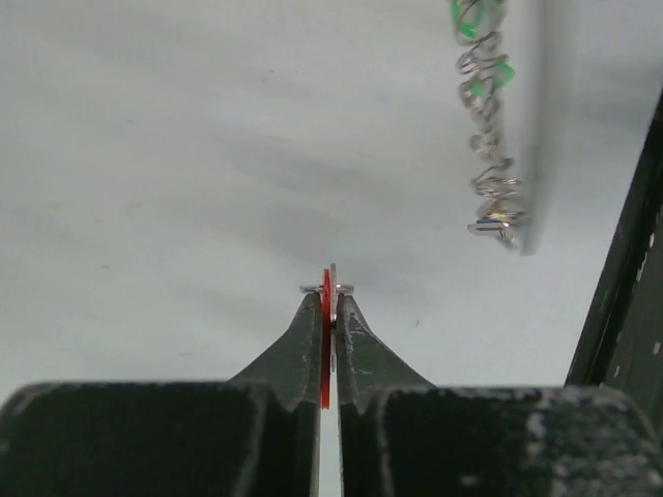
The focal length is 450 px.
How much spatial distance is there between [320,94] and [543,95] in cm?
20.7

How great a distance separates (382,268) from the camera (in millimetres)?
401

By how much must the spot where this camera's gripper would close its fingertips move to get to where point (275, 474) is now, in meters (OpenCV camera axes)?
(-0.006, 0.005, -0.101)

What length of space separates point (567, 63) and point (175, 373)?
461 millimetres

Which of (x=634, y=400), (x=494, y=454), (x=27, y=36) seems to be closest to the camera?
(x=494, y=454)

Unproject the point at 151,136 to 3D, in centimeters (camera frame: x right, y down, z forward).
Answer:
(-17.9, -11.2, 44.4)

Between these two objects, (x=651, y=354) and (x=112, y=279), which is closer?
(x=651, y=354)

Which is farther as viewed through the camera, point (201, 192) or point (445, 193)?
point (201, 192)

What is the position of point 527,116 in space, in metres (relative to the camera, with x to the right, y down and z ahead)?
(0.180, -0.121, 0.405)

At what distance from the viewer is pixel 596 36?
40.8cm

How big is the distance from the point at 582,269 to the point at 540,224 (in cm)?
5.3

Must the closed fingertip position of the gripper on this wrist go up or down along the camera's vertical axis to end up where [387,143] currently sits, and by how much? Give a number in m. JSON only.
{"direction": "up", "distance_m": 0.117}

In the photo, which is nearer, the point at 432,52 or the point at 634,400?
the point at 634,400

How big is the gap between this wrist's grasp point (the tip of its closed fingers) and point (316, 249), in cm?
26.2

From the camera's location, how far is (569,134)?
399mm

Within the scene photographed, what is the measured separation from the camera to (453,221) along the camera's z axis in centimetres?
40.0

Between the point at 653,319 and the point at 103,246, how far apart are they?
19.70 inches

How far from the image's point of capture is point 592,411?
0.109ft

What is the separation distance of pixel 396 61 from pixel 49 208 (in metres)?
0.37

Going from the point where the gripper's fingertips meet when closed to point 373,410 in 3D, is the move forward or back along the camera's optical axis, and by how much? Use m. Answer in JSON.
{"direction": "back", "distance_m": 0.108}

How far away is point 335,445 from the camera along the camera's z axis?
1.261 ft

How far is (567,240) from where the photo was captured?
38.7 cm

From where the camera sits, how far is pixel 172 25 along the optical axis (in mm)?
458

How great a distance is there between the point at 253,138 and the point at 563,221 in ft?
0.97

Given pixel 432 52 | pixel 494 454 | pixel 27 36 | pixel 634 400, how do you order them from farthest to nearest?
pixel 27 36 → pixel 432 52 → pixel 634 400 → pixel 494 454

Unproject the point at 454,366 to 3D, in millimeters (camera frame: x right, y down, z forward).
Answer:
(106, 101, 383)

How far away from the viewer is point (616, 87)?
0.40m
